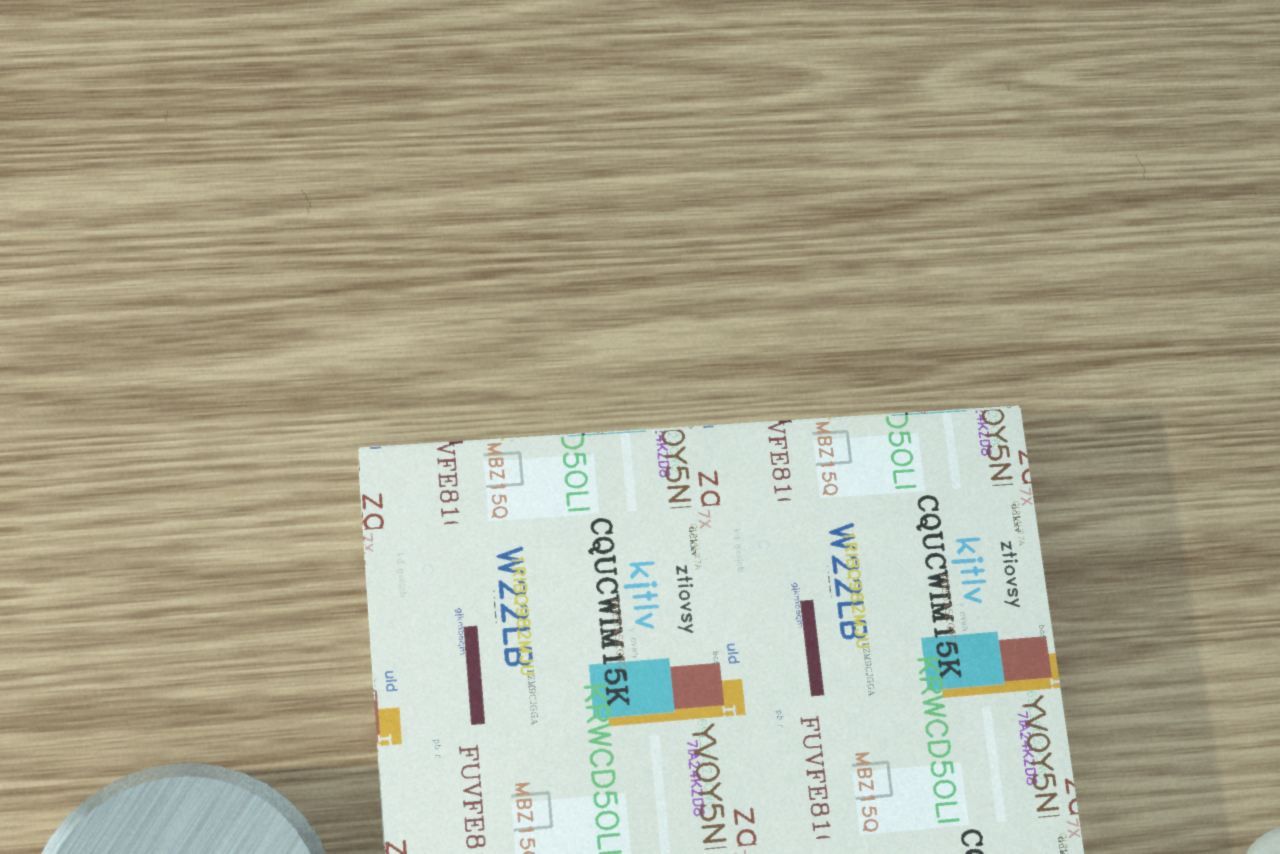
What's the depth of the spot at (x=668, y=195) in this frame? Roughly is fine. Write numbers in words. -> Sixty-seven centimetres.
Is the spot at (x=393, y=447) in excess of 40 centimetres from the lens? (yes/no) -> Yes.
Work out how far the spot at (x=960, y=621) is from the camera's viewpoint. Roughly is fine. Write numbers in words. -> Sixty-two centimetres.
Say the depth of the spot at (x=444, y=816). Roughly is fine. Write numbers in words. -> Fifty-eight centimetres.
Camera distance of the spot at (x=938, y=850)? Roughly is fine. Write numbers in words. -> Sixty centimetres.
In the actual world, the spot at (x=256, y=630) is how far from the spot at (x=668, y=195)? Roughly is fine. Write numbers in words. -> Nineteen centimetres.
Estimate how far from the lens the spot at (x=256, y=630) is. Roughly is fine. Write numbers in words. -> Sixty-one centimetres.
